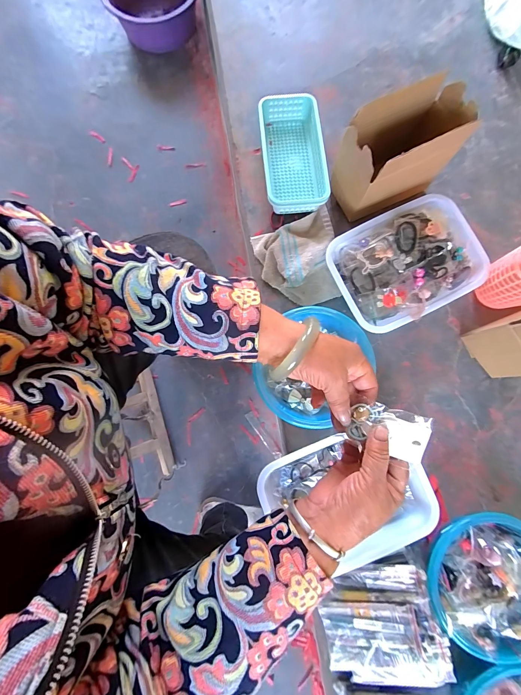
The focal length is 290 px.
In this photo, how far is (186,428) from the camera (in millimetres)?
784

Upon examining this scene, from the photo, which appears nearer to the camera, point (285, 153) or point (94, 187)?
point (285, 153)

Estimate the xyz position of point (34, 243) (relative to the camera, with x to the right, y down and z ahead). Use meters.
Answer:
(-0.166, -0.077, 0.216)

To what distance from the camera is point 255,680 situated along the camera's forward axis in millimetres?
240

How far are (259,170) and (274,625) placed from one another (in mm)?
782

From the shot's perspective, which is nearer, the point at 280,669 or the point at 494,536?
the point at 494,536

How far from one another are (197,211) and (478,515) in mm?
964

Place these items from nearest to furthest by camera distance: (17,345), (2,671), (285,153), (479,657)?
(2,671) < (17,345) < (479,657) < (285,153)

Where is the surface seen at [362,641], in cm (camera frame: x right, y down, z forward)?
(16.2, 46.7, 46.7)

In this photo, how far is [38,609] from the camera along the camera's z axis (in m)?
0.136

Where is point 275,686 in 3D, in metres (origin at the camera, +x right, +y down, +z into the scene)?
(0.037, 0.831, 0.720)

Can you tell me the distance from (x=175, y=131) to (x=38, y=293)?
92.1cm

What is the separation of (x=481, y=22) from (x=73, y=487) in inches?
48.85

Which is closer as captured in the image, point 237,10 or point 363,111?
point 363,111

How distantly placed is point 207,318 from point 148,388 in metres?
0.563

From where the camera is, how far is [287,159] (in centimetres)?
67.4

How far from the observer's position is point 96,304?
0.270 metres

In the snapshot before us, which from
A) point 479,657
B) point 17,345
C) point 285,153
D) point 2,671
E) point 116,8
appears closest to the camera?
point 2,671

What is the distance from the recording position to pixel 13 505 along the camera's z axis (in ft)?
0.473

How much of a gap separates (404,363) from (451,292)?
0.167 meters

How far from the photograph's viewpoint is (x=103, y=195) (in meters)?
0.879

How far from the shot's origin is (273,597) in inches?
9.76

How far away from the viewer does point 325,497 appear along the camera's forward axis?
288mm
